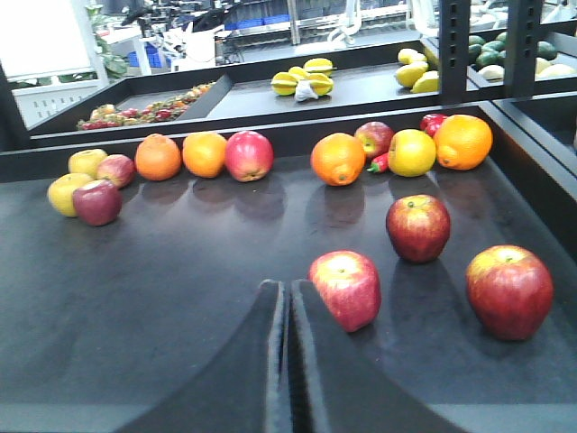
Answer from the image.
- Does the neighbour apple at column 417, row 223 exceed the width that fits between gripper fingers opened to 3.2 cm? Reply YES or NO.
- YES
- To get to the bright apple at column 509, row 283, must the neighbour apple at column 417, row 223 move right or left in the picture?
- right
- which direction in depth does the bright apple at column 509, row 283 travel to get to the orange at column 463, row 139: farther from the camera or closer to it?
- farther
